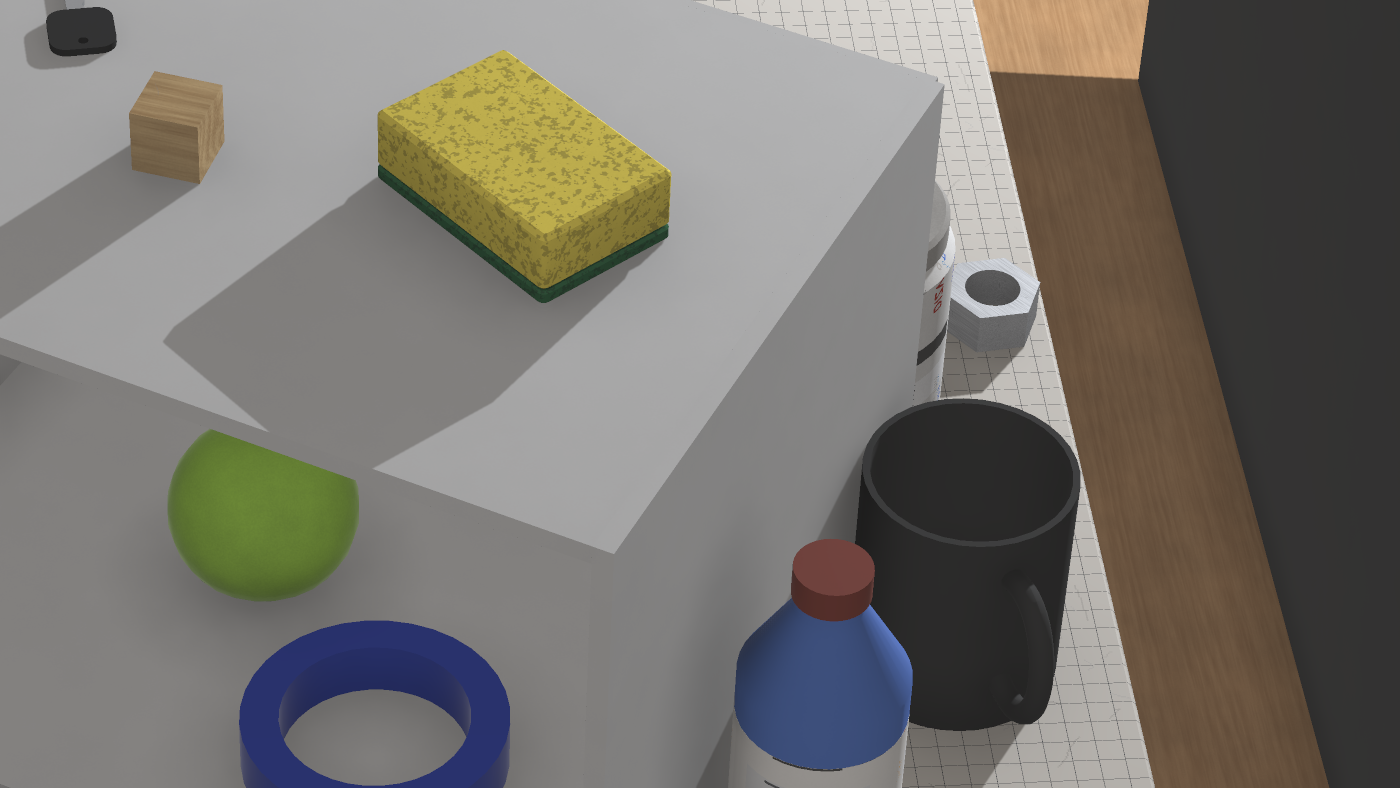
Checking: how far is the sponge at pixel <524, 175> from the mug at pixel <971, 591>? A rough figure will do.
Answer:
0.3 m.
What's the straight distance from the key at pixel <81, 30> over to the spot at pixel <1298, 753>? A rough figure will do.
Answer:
1.2 m.
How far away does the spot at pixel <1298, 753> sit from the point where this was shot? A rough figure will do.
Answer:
2.7 m.
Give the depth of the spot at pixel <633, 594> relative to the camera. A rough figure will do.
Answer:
1.6 m.
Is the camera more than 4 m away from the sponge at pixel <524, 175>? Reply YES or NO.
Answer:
NO.
